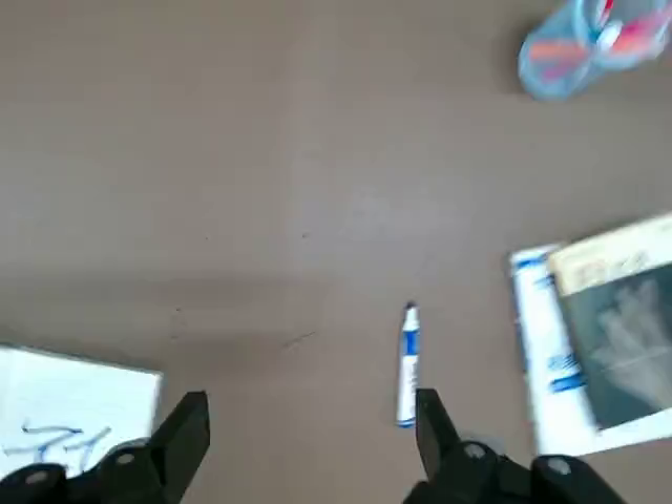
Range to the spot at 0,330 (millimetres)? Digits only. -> 418
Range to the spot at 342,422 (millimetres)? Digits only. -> 446
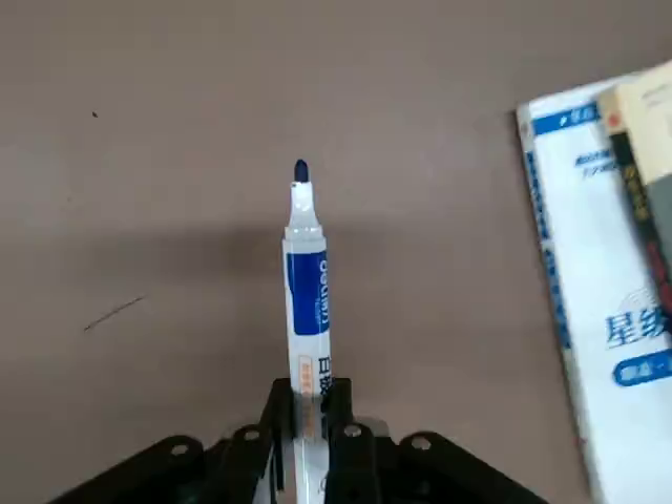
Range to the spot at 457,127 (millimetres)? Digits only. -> 221
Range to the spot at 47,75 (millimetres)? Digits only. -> 222
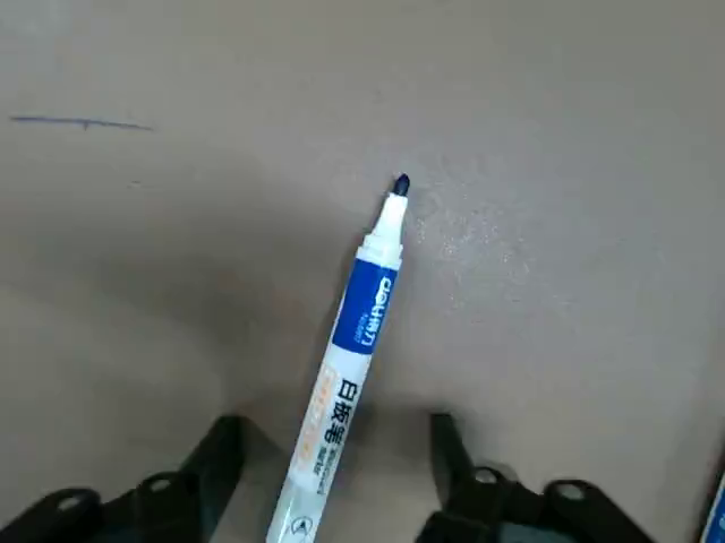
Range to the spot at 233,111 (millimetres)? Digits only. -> 144
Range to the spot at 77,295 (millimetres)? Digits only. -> 144
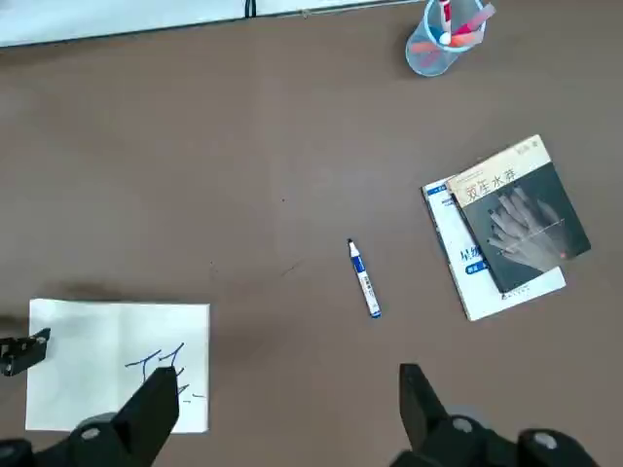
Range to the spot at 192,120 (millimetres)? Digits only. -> 618
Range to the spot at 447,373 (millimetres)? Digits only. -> 631
